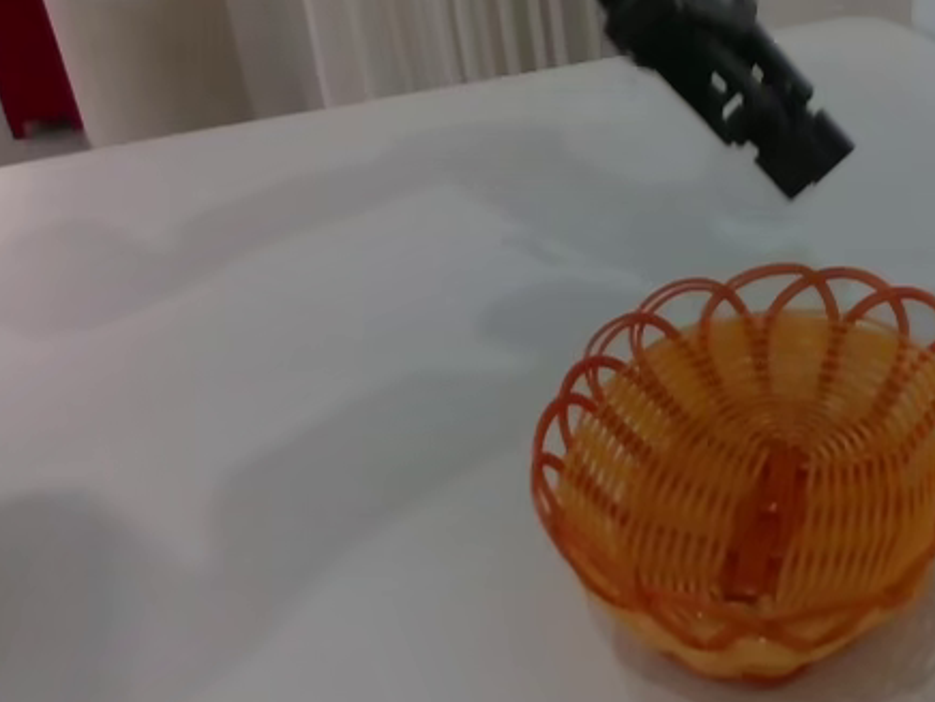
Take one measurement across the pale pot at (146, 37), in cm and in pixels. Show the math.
Physical size: about 21.3 cm
Edge pixels: (62, 54), (229, 15)
Size in pixels = sqrt((229 - 62)^2 + (54 - 15)^2) = 171 px
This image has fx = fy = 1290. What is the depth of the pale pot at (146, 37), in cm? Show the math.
Depth = focal length * physical size / size in pixels = 1290 * 21.3 / 171 = 160.7 cm
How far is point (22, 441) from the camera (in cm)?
47.4
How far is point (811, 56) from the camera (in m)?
0.787
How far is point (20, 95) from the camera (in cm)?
237.5
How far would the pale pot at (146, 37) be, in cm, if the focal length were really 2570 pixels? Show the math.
Depth = focal length * physical size / size in pixels = 2570 * 21.3 / 171 = 320.1 cm
